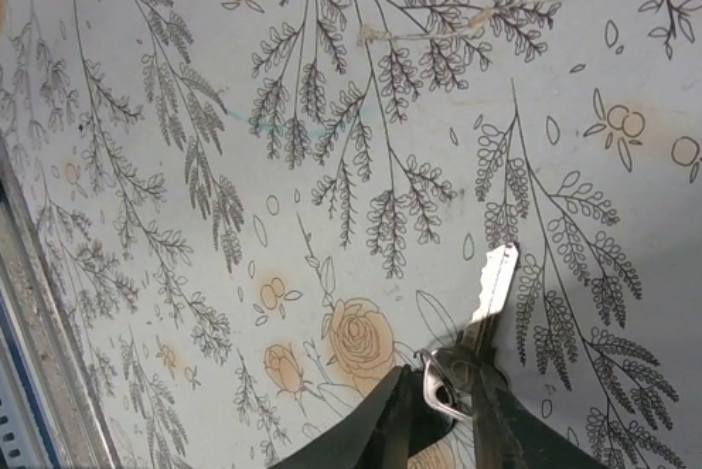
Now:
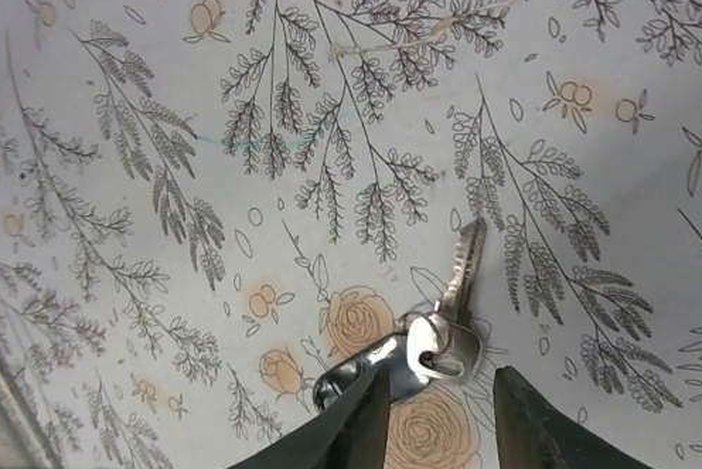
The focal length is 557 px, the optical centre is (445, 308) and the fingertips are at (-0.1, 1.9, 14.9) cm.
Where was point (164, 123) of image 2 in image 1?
[199, 93]
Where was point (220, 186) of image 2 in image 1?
[243, 167]
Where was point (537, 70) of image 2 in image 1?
[583, 85]
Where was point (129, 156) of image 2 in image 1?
[167, 122]
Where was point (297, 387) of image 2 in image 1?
[296, 387]
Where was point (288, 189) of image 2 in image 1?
[305, 181]
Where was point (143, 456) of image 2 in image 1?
[162, 416]
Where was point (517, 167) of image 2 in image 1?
[544, 200]
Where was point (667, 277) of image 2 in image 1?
out of view
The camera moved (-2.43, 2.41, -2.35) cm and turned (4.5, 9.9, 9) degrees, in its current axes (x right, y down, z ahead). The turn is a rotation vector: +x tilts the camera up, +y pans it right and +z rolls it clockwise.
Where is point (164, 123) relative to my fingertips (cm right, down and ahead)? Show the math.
Same point in image 1: (199, 93)
Lens distortion: small
Without the rotation = (199, 93) rotated by (-4.5, -9.9, -9) degrees = (51, 174)
Disparity in x = 51 - 164 = -113 px
Pixels from centre = 51 - 445 = -394 px
Depth = (focal length * move right - pixels from centre * move ahead) / disparity = (557 * (-2.43) - (-394) * (-2.35)) / (-113) = (-1353.51 - 925.9) / (-113) = -2279.41 / (-113) = 20.2 cm
Right of the camera = (x - centre x) * depth / focal length = (164 - 445) * 20.2 / 557 = -10.2 cm
Down from the camera = (y - centre y) * depth / focal length = (123 - 308) * 20.2 / 557 = -6.7 cm
From the fingertips = (right, down, depth) - fingertips = (-10.2, -6.7, 20.2) - (-0.1, 1.9, 14.9) = (-10.1, -8.6, 5.3) cm
Between the fingers? no
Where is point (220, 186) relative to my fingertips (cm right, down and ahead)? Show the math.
Same point in image 1: (243, 167)
Lens distortion: small
Without the rotation = (243, 167) rotated by (-4.5, -9.9, -9) degrees = (112, 246)
Disparity in x = 112 - 220 = -108 px
Pixels from centre = 112 - 445 = -333 px
Depth = (focal length * move right - pixels from centre * move ahead) / disparity = (557 * (-2.43) - (-333) * (-2.35)) / (-108) = (-1353.51 - 782.55) / (-108) = -2136.06 / (-108) = 19.8 cm
Right of the camera = (x - centre x) * depth / focal length = (220 - 445) * 19.8 / 557 = -8.0 cm
Down from the camera = (y - centre y) * depth / focal length = (186 - 308) * 19.8 / 557 = -4.3 cm
From the fingertips = (right, down, depth) - fingertips = (-8.0, -4.3, 19.8) - (-0.1, 1.9, 14.9) = (-7.9, -6.2, 4.9) cm
Between the fingers? no
